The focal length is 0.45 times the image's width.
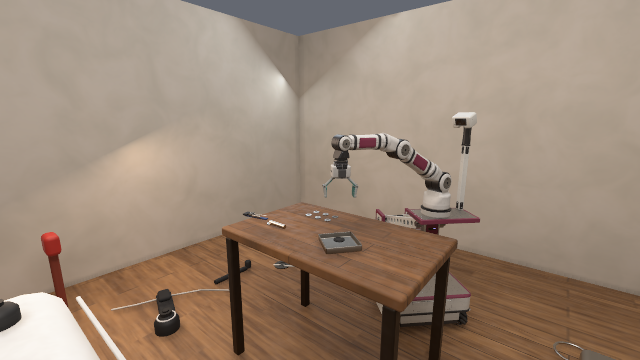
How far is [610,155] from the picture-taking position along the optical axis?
2.198 meters

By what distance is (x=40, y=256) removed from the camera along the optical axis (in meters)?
2.181

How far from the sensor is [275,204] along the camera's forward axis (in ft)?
12.990

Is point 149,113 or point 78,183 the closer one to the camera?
point 78,183

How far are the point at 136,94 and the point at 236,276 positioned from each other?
1927 mm

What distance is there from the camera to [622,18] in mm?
2052

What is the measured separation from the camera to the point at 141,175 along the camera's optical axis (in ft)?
8.656

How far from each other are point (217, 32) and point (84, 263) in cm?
242.1

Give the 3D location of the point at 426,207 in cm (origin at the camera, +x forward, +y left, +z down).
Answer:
(169.9, -61.1, 15.8)

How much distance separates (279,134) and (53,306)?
292.7cm

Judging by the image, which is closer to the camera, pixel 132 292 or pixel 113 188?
pixel 132 292

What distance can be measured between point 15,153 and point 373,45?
3.197m

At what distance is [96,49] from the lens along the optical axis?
227.5cm

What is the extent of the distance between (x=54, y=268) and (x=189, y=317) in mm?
957

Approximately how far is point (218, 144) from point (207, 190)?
0.506 metres

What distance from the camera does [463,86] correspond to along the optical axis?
274.5 centimetres

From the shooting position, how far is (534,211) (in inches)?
100.44

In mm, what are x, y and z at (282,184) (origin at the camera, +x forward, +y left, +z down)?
(4012, 508, 61)

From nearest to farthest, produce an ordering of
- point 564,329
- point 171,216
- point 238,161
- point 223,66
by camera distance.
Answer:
point 564,329, point 171,216, point 223,66, point 238,161

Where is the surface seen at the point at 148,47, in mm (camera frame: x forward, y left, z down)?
(2548, 1476, -1140)

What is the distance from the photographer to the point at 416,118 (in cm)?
306.9

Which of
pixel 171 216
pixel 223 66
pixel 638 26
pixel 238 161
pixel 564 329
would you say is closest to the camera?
pixel 564 329
